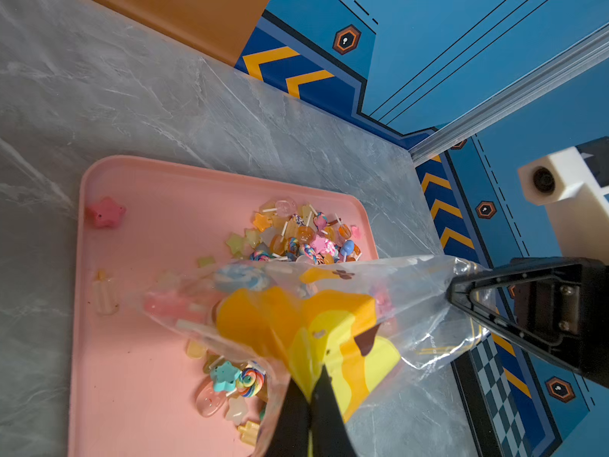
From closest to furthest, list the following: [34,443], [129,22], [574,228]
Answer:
[34,443]
[574,228]
[129,22]

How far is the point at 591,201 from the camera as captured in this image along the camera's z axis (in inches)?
6.66

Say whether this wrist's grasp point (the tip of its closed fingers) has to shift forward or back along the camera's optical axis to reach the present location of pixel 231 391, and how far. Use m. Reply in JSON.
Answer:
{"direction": "forward", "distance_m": 0.133}

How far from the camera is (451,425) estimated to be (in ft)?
1.401

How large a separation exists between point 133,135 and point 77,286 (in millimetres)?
143

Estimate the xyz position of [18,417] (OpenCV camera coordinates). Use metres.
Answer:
(-0.171, 0.107, 0.160)

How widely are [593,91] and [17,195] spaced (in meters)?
0.907

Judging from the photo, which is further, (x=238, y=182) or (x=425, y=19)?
(x=425, y=19)

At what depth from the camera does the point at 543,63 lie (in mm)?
536

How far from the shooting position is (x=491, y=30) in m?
0.439

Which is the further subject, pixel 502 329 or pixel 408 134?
pixel 408 134

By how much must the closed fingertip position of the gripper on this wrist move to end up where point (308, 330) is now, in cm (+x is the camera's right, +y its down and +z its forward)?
(-0.1, -1.7, -0.9)

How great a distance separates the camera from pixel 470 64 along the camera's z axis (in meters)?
0.500

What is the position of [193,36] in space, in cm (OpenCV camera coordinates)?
(-15.3, -25.0, 35.6)

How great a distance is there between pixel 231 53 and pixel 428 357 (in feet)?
1.440

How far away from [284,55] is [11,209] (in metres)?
0.376

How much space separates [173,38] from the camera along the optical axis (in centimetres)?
32.5

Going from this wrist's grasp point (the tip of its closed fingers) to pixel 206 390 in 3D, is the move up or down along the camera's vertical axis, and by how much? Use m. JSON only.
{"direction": "down", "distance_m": 0.079}

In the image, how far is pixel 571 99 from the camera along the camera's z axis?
53.8 cm

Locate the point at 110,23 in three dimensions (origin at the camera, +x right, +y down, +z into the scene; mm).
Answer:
(-209, -208, 279)

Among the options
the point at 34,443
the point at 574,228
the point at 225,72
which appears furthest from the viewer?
the point at 225,72

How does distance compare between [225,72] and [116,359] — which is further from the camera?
[225,72]

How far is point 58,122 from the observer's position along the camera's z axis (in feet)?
0.722

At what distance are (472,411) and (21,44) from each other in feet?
2.466

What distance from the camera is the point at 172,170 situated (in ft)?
0.853

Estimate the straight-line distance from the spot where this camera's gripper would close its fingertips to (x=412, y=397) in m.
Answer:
0.383

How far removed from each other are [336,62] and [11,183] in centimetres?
43.7
